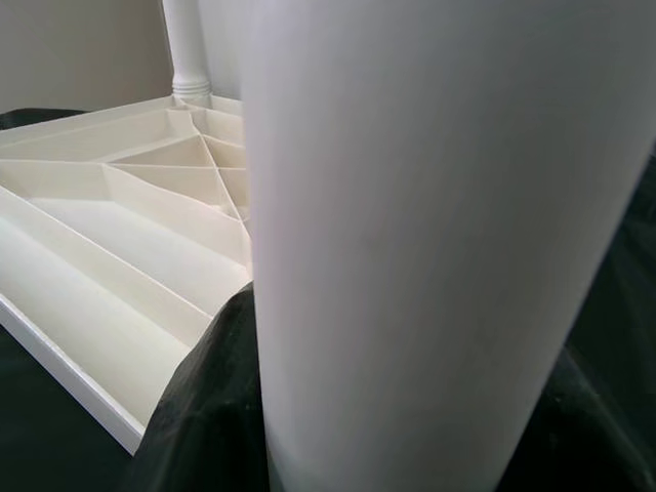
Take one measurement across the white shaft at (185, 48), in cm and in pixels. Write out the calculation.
True span ≈ 3.9 cm
Endpoints: (170, 50), (203, 46)
Apparent span = √((203 - 170)² + (50 - 46)²) = 33 px
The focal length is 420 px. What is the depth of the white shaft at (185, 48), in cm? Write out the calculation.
Distance = focal length × true span / apparent span = 420 × 3.9 / 33 = 49.6 cm
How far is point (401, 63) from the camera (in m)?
0.042
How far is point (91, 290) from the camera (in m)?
0.213
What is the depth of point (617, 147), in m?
0.043
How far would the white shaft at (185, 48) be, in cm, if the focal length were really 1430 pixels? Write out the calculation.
Distance = focal length × true span / apparent span = 1430 × 3.9 / 33 = 169.0 cm
